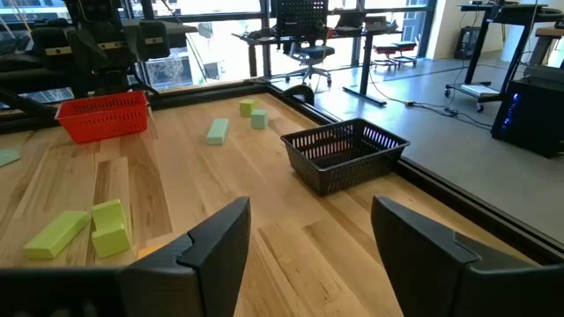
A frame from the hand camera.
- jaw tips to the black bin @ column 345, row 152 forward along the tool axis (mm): 370
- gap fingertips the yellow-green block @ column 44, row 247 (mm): 327
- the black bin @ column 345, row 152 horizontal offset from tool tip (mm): right by 88
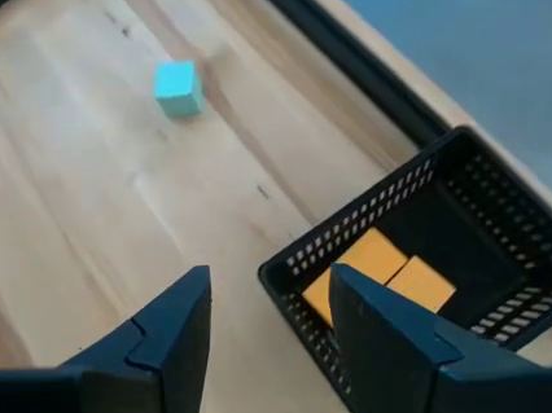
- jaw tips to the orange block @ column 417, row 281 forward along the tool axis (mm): 124
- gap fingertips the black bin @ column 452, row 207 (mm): 229
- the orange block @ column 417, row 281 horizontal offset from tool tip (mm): right by 98
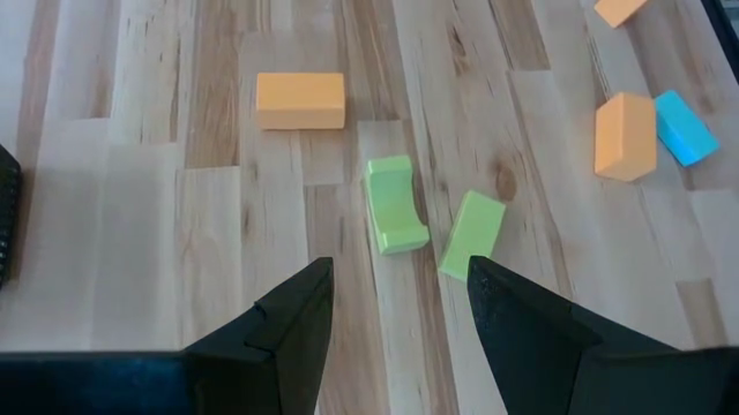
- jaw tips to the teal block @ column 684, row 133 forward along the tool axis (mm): 212
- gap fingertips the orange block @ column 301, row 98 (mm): 187
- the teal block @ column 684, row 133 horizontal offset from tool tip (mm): right by 245
